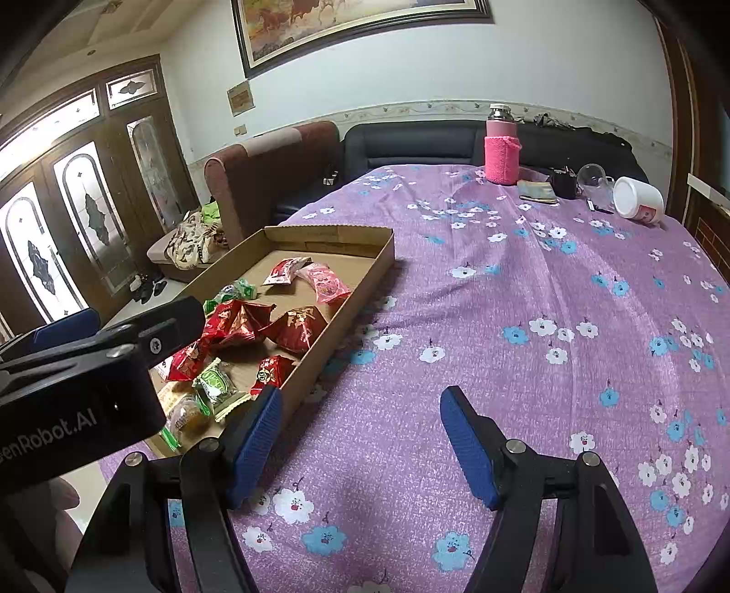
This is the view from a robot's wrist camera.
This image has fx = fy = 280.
(1) At what distance from the camera does the pink knitted sleeve near 501,146 appear? Reply in plain English.
Solution: Judging by eye, the pink knitted sleeve near 501,146 is 46.0 centimeters from the camera.
(2) If I'm looking through this camera, how far away is the surface at 269,296? Reply in plain English.
Solution: The camera is separated from the surface at 269,296 by 30.7 centimeters.
(3) Please determine whether the surface at 200,245 is closer to the camera than the surface at 292,499.
Solution: no
(4) The surface at 572,450 or the surface at 186,244, farther from camera? Reply in plain English.
Solution: Of the surface at 572,450 and the surface at 186,244, the one with the larger depth is the surface at 186,244.
